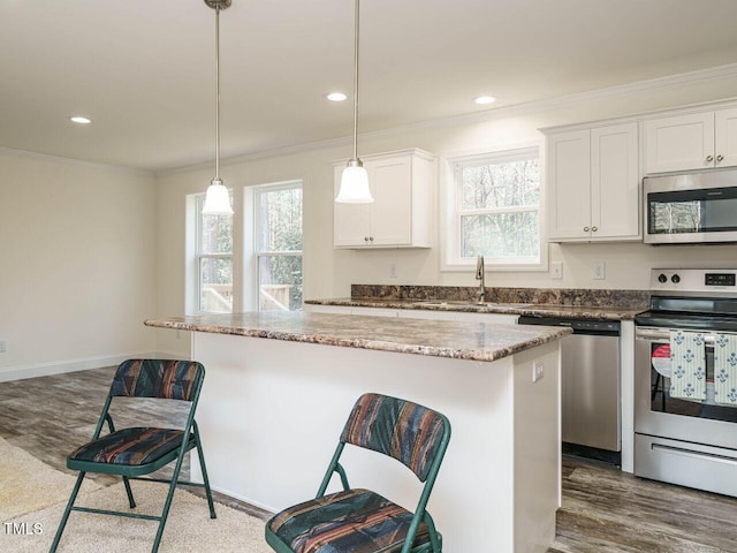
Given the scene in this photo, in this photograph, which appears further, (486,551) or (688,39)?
(688,39)

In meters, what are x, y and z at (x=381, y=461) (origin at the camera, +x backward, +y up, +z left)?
(-2.21, -0.77, -0.05)

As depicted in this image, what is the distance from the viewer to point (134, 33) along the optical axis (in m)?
2.92

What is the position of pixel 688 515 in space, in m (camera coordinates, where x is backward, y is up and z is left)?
(-2.59, -1.16, -1.55)

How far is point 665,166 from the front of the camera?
3.27m

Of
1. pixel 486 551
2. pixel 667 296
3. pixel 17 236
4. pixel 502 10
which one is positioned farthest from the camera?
pixel 17 236

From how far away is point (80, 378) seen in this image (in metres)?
5.75

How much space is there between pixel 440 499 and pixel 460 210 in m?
2.94

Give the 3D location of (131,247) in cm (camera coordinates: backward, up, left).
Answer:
(-676, 37, 301)

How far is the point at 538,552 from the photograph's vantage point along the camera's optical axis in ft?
6.95

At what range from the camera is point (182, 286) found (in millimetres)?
6699

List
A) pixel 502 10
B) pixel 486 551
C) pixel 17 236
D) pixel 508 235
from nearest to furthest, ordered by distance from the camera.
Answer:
1. pixel 486 551
2. pixel 502 10
3. pixel 508 235
4. pixel 17 236

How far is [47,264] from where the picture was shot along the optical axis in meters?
5.95

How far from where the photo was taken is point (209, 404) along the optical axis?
2.79m

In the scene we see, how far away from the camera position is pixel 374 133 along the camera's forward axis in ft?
16.2

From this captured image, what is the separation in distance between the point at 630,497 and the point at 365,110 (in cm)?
322

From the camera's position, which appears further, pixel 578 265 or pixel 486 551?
pixel 578 265

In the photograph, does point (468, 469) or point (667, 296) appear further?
point (667, 296)

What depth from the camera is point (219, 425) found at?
2.76 meters

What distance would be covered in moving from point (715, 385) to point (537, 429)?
1.33 m

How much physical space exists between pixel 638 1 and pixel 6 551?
3755 millimetres

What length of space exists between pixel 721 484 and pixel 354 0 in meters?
3.11

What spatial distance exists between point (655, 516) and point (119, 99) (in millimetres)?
4362
